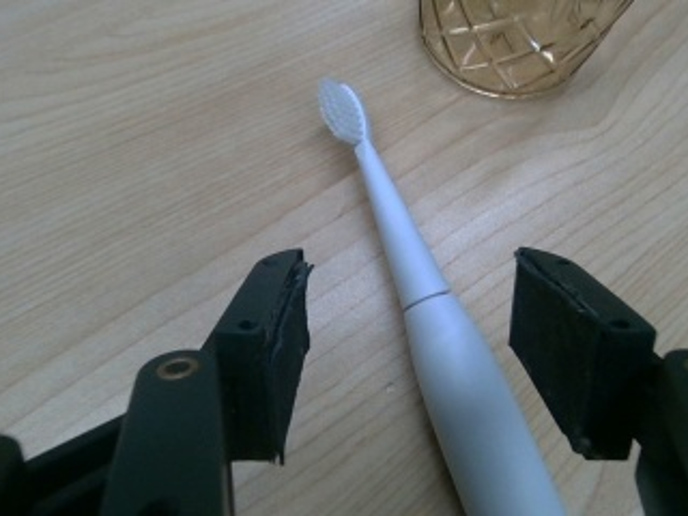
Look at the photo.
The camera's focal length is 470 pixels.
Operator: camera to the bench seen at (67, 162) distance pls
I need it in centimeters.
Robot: I'd say 16.6 cm.
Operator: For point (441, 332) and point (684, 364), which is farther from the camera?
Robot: point (441, 332)
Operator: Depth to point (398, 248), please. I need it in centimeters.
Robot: Close to 14.8 cm.
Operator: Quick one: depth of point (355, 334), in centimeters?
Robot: 14.9 cm or so.
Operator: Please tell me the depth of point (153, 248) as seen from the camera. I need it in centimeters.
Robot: About 15.7 cm.
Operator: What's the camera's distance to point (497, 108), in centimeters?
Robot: About 17.5 cm from the camera.
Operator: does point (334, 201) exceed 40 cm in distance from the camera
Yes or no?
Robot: no
